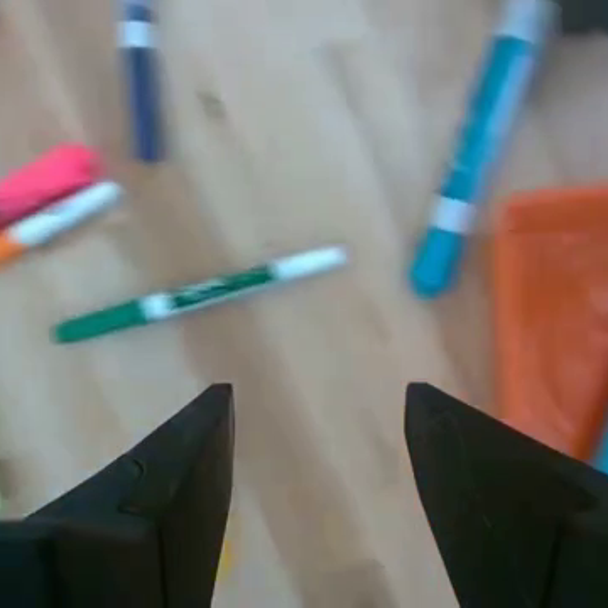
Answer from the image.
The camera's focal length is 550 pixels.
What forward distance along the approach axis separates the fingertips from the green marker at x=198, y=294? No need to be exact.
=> Approx. 0.13 m.
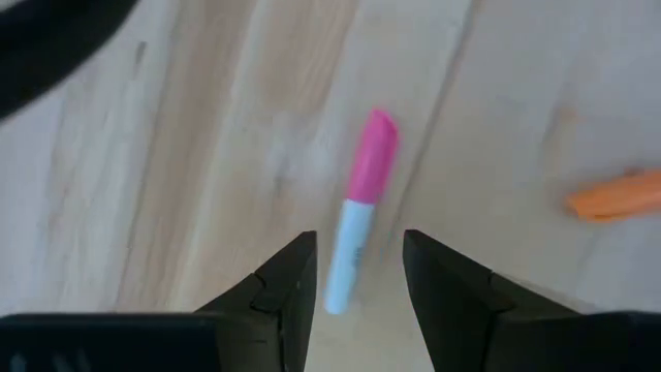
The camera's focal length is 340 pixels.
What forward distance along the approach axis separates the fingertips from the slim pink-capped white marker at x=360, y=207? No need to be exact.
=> Approx. 0.03 m.
